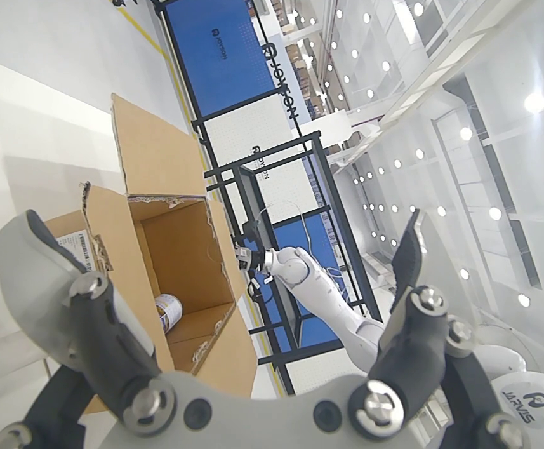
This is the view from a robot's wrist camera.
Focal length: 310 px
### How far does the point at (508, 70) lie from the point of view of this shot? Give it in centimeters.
around 391.0 centimeters

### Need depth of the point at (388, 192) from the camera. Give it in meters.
around 6.105 meters

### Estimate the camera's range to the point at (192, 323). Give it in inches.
around 22.0 inches

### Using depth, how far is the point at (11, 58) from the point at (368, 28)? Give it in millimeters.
around 5435 millimeters

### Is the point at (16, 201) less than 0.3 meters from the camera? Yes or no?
no

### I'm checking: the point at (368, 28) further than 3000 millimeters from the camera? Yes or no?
yes

